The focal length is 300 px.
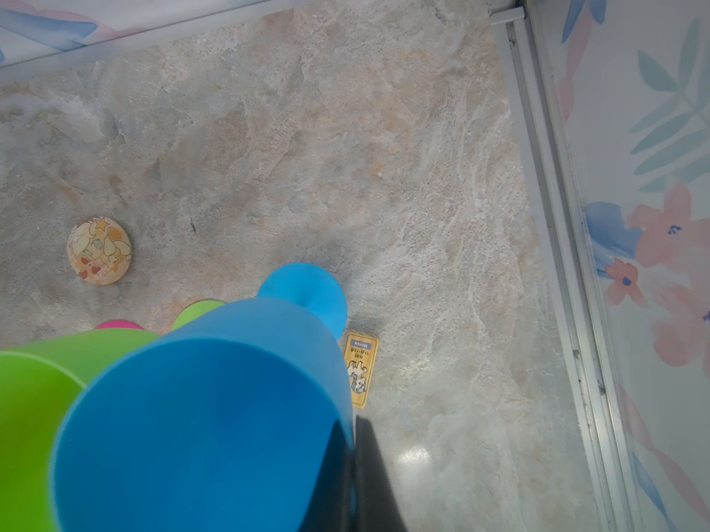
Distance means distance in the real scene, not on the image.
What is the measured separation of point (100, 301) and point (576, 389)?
45.8cm

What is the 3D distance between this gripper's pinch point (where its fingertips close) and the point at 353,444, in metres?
0.017

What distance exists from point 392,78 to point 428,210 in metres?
0.118

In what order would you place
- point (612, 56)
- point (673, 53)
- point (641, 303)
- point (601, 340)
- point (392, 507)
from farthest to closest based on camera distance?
1. point (601, 340)
2. point (641, 303)
3. point (612, 56)
4. point (673, 53)
5. point (392, 507)

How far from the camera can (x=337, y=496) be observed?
6.4 cm

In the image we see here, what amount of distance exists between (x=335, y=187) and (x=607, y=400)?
34.7 centimetres

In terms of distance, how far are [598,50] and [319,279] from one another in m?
0.313

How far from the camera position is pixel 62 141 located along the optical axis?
0.879 feet

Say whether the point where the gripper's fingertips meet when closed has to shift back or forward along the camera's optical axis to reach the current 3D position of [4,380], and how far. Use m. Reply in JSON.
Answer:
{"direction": "forward", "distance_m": 0.035}

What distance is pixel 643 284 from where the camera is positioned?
277 mm

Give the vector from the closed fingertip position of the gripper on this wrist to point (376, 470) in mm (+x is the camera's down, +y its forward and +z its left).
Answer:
(-5, -23, -7)

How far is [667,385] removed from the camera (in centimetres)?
27.4

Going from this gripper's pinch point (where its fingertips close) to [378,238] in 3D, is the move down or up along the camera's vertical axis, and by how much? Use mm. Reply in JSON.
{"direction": "up", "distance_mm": 74}

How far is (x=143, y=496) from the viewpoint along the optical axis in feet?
0.305

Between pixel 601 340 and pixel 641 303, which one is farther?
pixel 601 340

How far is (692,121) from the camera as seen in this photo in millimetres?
215

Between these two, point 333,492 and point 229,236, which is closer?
point 333,492

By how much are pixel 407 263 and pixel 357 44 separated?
19.3cm

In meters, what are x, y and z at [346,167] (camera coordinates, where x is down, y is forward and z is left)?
(-0.085, 0.274, 0.008)

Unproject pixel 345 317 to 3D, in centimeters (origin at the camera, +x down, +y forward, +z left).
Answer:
(4.0, 24.7, 0.9)

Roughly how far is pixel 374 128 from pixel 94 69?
0.849 feet

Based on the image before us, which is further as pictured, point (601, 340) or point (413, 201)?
point (601, 340)

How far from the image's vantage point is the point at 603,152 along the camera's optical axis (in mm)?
287

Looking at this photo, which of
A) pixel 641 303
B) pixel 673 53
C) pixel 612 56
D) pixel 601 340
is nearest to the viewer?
pixel 673 53

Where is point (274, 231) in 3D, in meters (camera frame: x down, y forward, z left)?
(-0.030, 0.274, 0.074)

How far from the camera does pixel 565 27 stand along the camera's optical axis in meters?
0.296

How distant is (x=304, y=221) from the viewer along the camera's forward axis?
0.899ft
